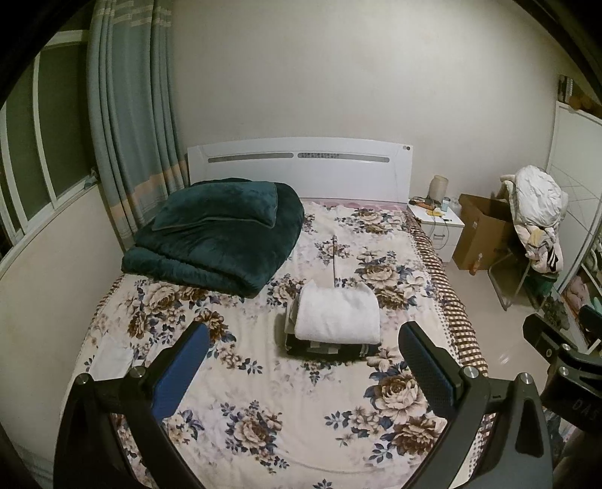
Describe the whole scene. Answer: A bedroom is seen from above the foot of a bed, with dark gripper arms in the foreground. The bed is covered with a floral sheet and holds a bundled dark green blanket and a folded white cloth item. A curtained window is on the left, and a nightstand, a cardboard box and a chair piled with fabric are on the right.
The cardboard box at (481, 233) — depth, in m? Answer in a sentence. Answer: The camera is 1.52 meters from the cardboard box at (481, 233).
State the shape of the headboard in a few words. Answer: A wide, flat rectangle.
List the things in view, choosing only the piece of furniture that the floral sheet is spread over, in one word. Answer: Bed
